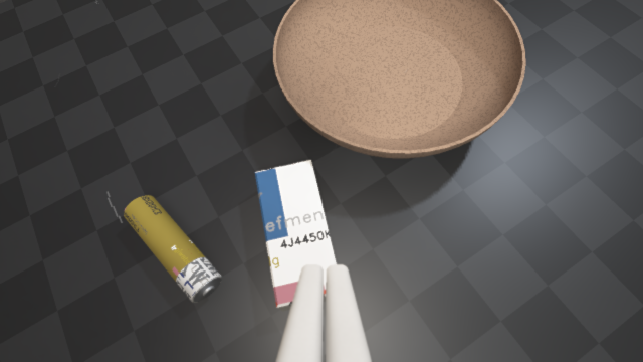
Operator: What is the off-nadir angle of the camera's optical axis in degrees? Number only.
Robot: 25
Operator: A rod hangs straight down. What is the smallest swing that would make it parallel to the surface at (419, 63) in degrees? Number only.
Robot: 90
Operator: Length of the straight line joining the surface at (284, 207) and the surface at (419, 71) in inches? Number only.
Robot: 4
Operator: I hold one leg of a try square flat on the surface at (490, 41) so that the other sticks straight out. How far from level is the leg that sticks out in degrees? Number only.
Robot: 41
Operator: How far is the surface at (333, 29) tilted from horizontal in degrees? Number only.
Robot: 34
